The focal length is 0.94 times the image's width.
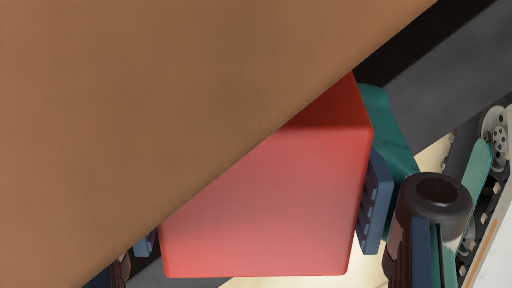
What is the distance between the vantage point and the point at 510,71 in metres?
0.284

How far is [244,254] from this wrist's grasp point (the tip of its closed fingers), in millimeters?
31

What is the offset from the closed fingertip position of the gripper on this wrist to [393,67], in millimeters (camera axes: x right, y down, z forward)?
(83, -46, 154)

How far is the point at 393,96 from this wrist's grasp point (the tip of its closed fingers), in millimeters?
178

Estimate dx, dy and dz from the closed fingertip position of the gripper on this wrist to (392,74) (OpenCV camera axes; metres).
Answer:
(0.081, -0.041, 0.151)

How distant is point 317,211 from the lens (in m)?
0.116

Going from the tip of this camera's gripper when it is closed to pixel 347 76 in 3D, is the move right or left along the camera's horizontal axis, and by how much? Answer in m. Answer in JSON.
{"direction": "right", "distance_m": 0.023}

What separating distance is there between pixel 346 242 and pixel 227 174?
0.038 metres

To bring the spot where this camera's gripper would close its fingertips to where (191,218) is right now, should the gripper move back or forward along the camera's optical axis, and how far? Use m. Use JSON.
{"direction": "back", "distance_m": 0.020}

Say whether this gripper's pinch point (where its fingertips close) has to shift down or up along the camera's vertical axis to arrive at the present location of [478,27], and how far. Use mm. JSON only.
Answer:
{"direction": "up", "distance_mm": 64}

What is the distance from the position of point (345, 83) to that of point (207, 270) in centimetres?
6.0

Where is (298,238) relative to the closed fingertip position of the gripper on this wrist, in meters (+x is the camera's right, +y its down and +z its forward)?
(0.011, 0.024, -0.015)

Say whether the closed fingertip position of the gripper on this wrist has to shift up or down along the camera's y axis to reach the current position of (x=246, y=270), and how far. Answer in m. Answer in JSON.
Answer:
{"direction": "down", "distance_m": 0.034}

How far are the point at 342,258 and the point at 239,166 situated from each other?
0.041m

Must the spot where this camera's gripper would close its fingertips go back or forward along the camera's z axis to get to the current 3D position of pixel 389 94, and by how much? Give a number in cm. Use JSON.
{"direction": "forward", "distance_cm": 15.4}

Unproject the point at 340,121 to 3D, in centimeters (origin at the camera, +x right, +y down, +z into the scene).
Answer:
(1.8, -0.5, 10.4)

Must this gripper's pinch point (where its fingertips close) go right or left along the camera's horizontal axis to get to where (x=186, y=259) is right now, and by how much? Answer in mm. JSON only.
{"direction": "left", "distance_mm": 18}

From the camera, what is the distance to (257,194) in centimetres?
11.2

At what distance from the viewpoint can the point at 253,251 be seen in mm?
124

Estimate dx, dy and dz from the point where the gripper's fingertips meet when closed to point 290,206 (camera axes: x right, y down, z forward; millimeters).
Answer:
(9, 15, -22)
